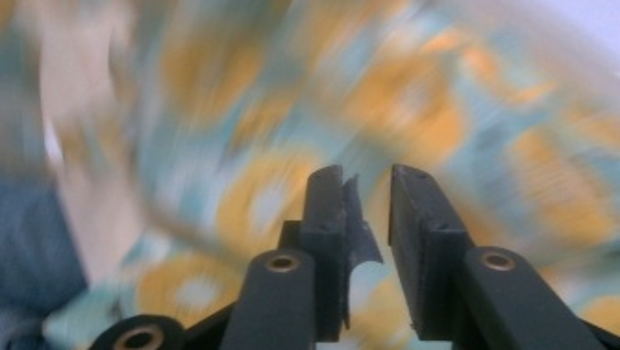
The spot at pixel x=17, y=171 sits 36.5 cm from the camera.
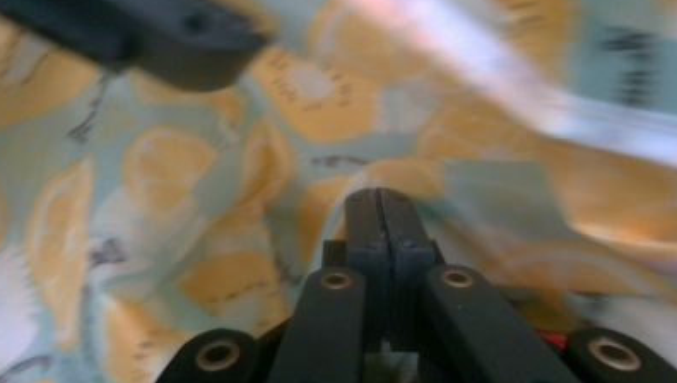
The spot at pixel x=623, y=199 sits 9.0 cm from the camera.
